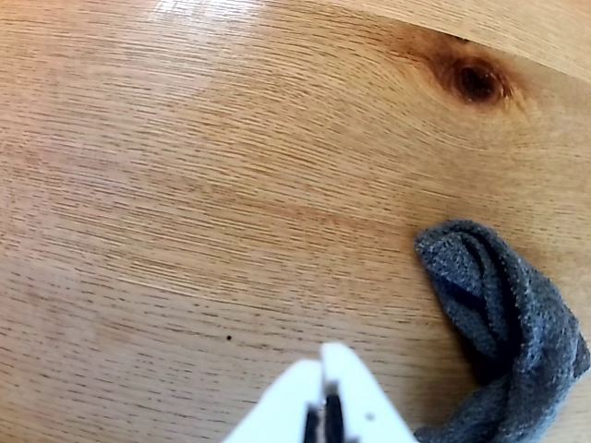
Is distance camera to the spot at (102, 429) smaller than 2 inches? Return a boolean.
False

